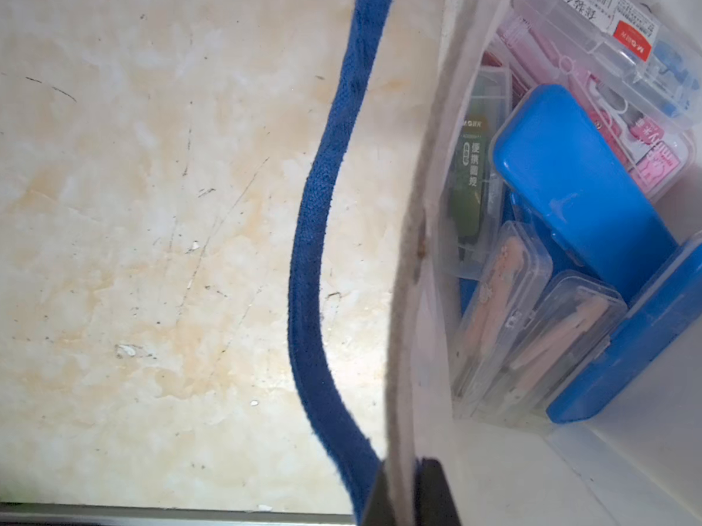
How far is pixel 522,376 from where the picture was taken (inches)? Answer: 9.0
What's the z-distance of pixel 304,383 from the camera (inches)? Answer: 4.1
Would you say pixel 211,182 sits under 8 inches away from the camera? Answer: no
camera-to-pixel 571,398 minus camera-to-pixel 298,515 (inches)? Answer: -6.0
